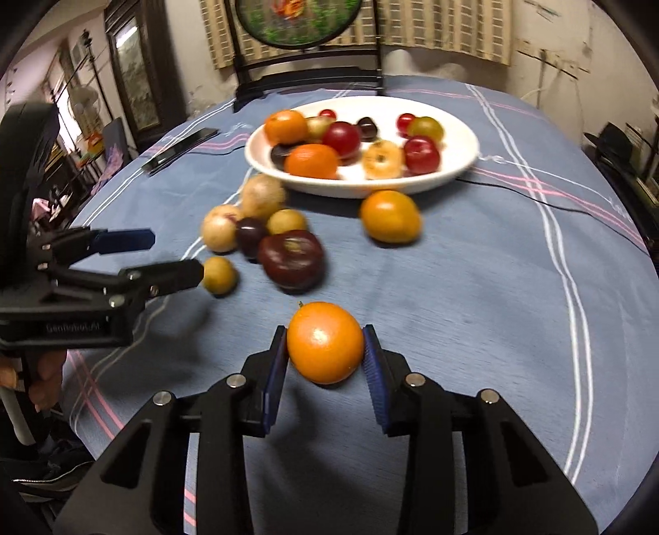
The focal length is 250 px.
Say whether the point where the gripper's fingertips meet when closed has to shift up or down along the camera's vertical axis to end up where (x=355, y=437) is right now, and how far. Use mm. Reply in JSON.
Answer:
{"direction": "down", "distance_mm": 45}

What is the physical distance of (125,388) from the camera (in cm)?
12.0

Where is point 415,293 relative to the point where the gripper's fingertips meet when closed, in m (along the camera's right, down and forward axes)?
(0.053, -0.021, 0.018)

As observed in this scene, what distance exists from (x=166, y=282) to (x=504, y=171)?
318 millimetres

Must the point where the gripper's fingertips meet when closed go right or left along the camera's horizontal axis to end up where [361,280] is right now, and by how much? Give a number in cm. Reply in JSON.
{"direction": "right", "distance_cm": 2.1}

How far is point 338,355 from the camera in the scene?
0.098 metres

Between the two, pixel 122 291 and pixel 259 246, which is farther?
pixel 259 246

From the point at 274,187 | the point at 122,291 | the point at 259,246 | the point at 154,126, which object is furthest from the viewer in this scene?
the point at 154,126

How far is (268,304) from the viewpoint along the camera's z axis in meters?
0.157

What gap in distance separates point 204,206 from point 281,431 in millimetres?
227

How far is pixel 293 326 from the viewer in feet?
0.358

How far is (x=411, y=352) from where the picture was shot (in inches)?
4.92

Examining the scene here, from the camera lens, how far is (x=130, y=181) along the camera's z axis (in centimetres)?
34.5

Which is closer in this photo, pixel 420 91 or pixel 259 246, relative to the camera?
pixel 259 246

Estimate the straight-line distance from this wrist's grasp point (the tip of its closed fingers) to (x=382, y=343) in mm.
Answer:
29

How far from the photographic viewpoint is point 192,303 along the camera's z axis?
16.4 cm

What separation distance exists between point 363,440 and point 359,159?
0.245 meters

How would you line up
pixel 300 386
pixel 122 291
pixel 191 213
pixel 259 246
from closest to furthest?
pixel 122 291 → pixel 300 386 → pixel 259 246 → pixel 191 213

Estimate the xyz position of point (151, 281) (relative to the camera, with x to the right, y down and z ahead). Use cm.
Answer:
(-8.6, 0.6, 10.3)

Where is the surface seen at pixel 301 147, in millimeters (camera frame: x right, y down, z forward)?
(-21, -102, 195)

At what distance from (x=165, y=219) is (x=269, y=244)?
17.1cm

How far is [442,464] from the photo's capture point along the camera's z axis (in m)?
0.041

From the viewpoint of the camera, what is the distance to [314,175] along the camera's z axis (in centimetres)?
19.4

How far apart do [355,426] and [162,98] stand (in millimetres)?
1785

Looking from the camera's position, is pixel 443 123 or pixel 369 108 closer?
pixel 443 123

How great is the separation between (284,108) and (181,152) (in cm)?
21.0

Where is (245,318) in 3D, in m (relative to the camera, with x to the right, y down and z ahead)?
(-0.051, 0.032, 0.153)
